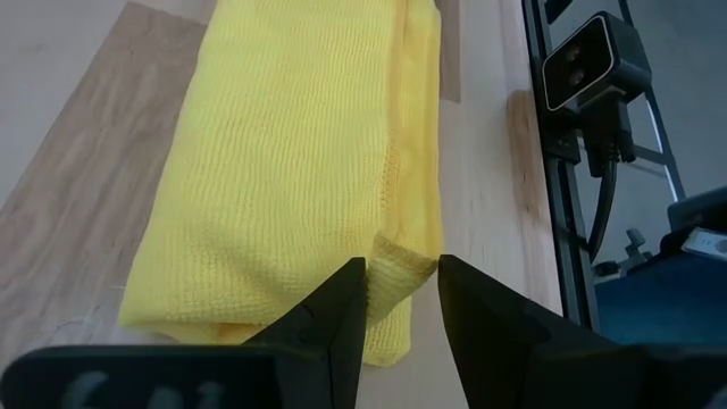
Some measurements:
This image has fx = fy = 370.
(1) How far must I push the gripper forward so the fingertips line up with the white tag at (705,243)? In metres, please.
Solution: 0.097 m.
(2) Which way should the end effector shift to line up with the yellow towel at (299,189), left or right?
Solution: Left.
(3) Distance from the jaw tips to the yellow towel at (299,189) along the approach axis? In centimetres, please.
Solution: 2.3 cm.
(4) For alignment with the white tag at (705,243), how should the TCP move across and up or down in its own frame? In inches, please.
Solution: Right 7.4 in / down 1.4 in.
